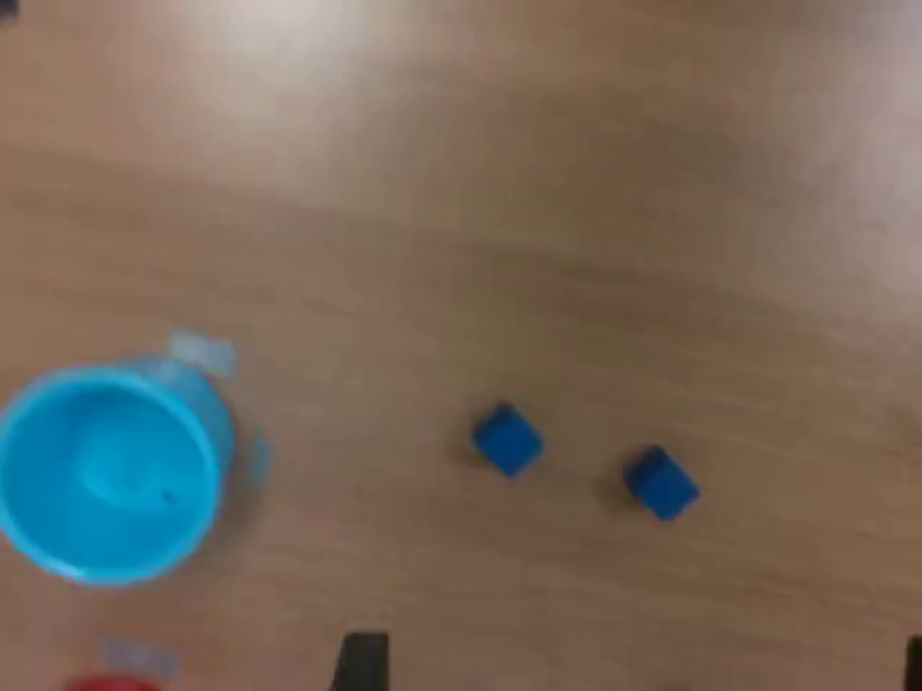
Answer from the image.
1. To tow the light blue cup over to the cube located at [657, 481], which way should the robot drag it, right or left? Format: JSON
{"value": "right"}
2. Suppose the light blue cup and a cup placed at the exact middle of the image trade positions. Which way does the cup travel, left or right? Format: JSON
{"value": "left"}
